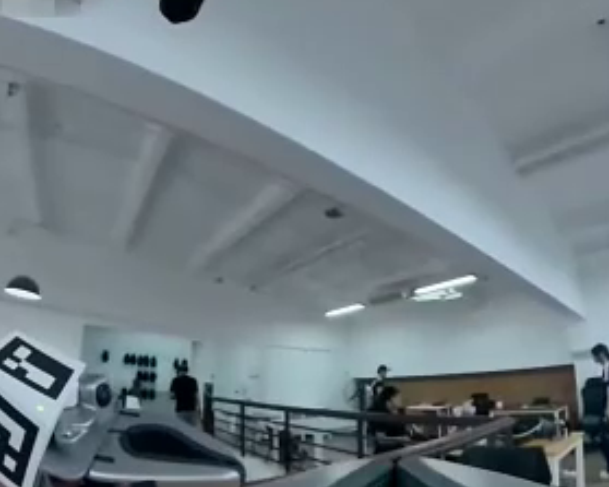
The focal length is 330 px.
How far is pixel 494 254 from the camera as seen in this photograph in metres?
2.058

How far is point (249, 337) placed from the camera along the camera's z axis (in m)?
6.477

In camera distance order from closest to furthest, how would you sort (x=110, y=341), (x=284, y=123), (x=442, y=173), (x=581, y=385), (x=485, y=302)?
(x=284, y=123) < (x=442, y=173) < (x=581, y=385) < (x=485, y=302) < (x=110, y=341)

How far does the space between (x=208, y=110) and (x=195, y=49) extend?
0.739 feet

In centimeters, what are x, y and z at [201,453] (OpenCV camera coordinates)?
(-9.1, 16.2, 24.1)

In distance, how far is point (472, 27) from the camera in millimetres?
1991

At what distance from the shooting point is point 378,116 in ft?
5.379

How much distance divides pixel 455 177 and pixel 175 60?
166.8 cm

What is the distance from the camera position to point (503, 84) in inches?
90.97

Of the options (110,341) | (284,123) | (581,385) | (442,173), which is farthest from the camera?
(110,341)

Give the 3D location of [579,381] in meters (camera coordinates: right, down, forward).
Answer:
(4.135, 2.082, 3.608)

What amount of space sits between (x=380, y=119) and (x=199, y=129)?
88.7cm

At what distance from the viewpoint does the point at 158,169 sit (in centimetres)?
404.9

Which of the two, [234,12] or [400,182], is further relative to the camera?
[400,182]

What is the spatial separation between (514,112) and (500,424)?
263.8cm

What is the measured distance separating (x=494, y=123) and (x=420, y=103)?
1.282 metres

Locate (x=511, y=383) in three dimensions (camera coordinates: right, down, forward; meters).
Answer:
(3.441, 2.376, 4.524)

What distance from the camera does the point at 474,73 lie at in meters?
2.308

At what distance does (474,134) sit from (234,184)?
9.317 ft

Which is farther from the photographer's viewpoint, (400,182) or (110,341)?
(110,341)

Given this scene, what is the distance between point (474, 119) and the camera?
2.490 metres

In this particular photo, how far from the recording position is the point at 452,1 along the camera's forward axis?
6.153 ft

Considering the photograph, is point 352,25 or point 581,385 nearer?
point 352,25
